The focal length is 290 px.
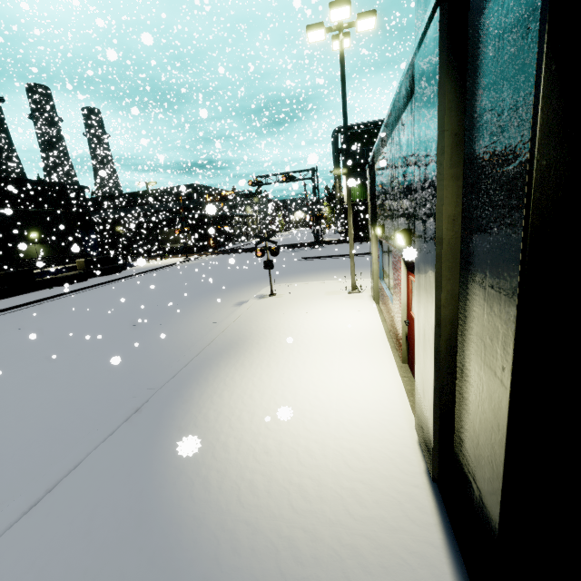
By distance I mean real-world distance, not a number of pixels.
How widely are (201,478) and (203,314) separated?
919 cm

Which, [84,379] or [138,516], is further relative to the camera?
[84,379]

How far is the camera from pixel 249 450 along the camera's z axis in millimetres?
4281

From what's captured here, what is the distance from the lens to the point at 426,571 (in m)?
2.63

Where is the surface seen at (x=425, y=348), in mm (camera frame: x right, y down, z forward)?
(1628, 696, 3508)

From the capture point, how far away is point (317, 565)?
2770 millimetres

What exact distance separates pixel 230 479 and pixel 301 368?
3022 millimetres

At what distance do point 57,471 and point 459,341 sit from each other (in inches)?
222

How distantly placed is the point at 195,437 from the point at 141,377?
7.03 meters

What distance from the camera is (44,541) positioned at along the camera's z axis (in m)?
3.25

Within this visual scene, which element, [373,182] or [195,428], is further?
[373,182]

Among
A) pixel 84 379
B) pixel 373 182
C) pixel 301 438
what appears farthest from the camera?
pixel 373 182

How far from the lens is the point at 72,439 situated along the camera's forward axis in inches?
210

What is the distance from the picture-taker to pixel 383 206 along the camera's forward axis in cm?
834

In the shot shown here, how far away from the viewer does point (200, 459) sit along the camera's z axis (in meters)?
4.20

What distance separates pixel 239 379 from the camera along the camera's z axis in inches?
250

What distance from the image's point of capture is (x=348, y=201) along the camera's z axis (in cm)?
1181

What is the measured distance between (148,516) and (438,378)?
3712 mm

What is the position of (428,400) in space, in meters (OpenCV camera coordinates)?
(1.65, 1.32, 3.47)

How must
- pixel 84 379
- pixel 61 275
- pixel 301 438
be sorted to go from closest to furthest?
1. pixel 301 438
2. pixel 84 379
3. pixel 61 275

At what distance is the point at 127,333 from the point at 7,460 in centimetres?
637

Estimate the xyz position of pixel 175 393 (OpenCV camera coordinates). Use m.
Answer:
(-2.38, 2.14, 6.03)

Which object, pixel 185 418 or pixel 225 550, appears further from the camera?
pixel 185 418
